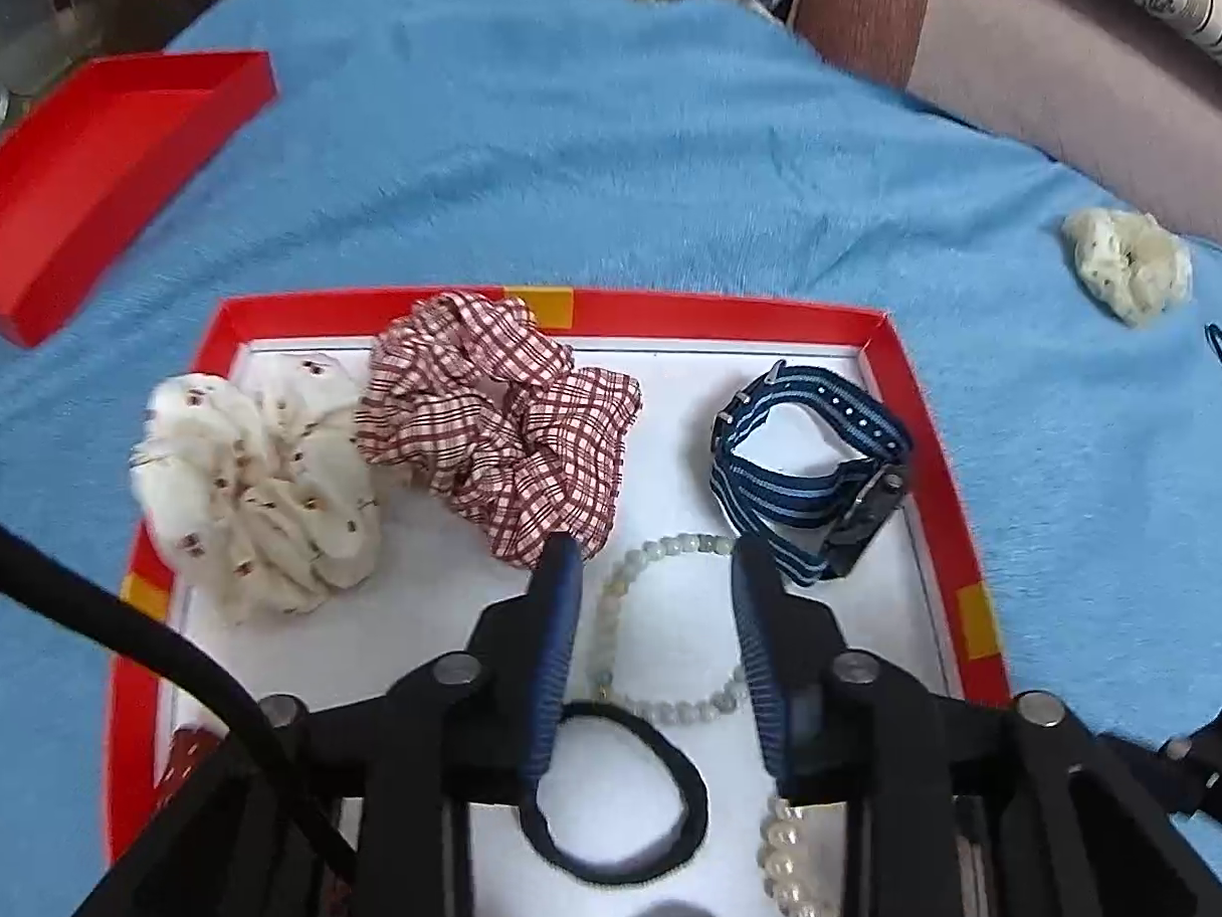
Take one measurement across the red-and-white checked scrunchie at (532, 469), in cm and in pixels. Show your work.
True size ~ 8.4 cm
Opposite edges: (379, 340), (615, 502)
Size in pixels = sqrt((615 - 379)**2 + (502 - 340)**2) = 286 px
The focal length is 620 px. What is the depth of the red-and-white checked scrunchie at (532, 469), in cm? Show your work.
Distance = focal length * true size / size in pixels = 620 * 8.4 / 286 = 18.2 cm
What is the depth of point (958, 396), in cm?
25.4
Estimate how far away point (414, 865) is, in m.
0.045
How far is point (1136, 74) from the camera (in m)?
0.386
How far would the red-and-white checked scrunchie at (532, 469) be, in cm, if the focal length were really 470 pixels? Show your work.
Distance = focal length * true size / size in pixels = 470 * 8.4 / 286 = 13.8 cm
